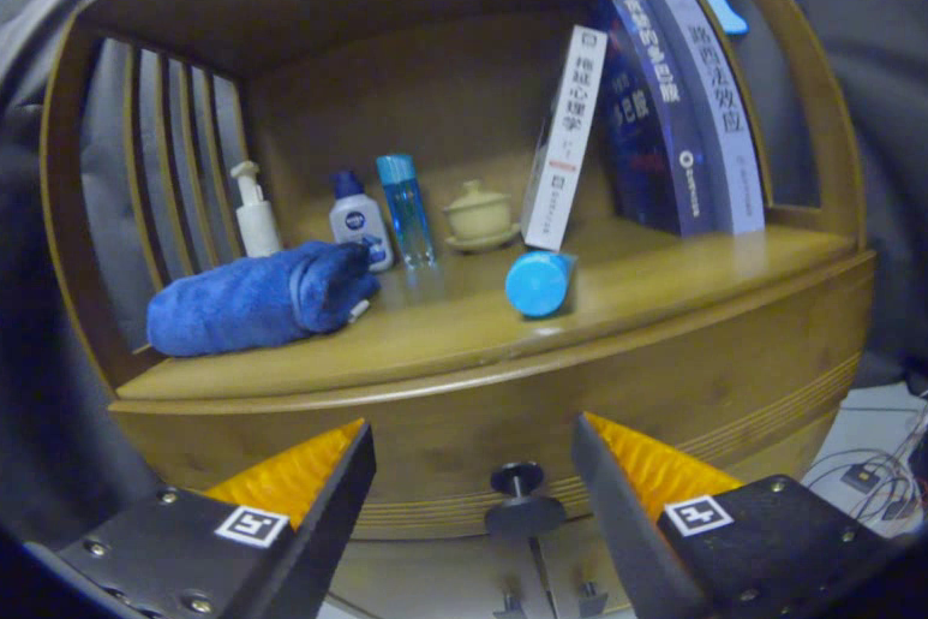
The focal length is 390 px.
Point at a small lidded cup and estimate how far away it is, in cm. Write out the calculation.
Location: (480, 216)
Edge pixels: (447, 224), (510, 206)
Span in the image = √((510 − 447)² + (224 − 206)²) = 66 px
True span ≈ 7.0 cm
Depth = focal length × true span ÷ span in the image = 390 × 7.0 ÷ 66 = 41.4 cm
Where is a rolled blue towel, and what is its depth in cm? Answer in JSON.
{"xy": [253, 301], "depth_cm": 22.1}
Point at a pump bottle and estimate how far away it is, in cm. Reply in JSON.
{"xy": [253, 213], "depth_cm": 39.4}
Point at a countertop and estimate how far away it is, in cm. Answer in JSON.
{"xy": [438, 333], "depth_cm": 20.8}
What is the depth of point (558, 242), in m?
0.345
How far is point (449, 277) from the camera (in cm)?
33.9
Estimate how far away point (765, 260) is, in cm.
19.1
